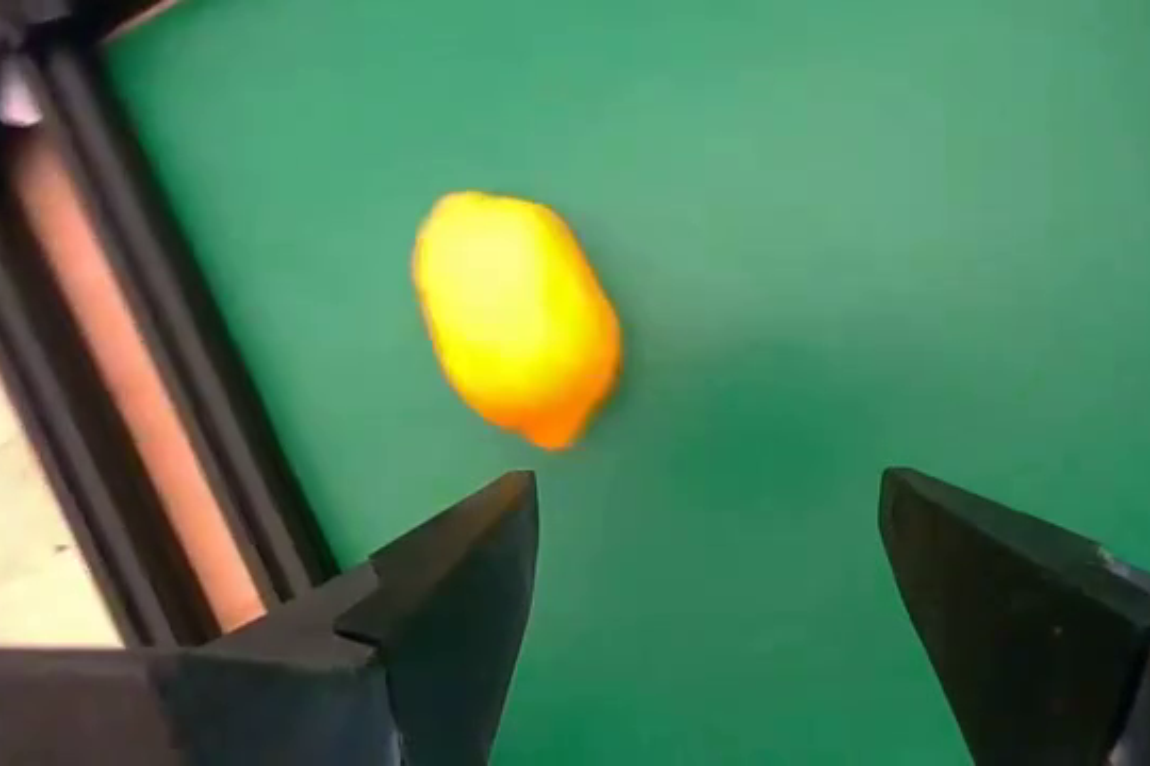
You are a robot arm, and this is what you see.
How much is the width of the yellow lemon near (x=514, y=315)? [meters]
0.050

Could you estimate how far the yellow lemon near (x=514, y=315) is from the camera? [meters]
0.186

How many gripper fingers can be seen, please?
Two gripper fingers

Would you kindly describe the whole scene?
A smooth green surface fills most of the view, with a yellow object shaped like a lemon lying on it. Black rails with an orange-brown strip between them run along the left side, and a pale area is visible beyond them. Two dark gripper fingers reach in from the bottom corners.

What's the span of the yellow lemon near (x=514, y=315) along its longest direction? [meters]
0.081

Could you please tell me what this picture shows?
A yellow lemon-shaped object rests on a green surface, with the two dark fingers of a gripper in the foreground.

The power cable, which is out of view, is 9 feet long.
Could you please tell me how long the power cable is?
The power cable is 9 feet long.

